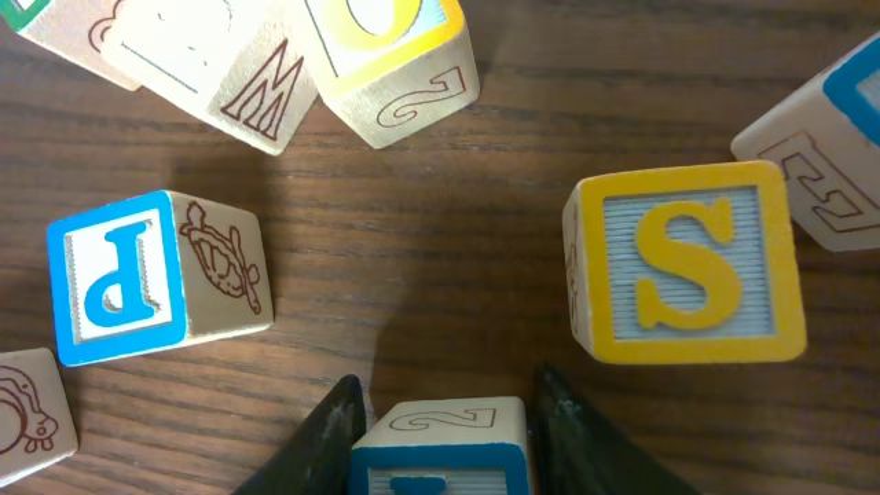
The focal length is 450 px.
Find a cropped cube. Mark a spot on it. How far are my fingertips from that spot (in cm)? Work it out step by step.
Where the fingertips would meet: pixel (434, 409), depth ≈ 9.5 cm
Cropped cube: pixel (157, 259), depth ≈ 8.4 cm
Ahead = object depth − fingertip depth = 8.4 − 9.5 = -1.1 cm
Right of the fingertips ≈ -5.3 cm
Down from the fingertips ≈ -3.2 cm
Straight-line distance = √(ahead² + right² + down²) = √((-1.1)² + (-5.3)² + (-3.2)²) = 6.3 cm
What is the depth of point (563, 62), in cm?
10.3
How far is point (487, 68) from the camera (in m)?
0.107
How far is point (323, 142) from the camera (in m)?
0.113
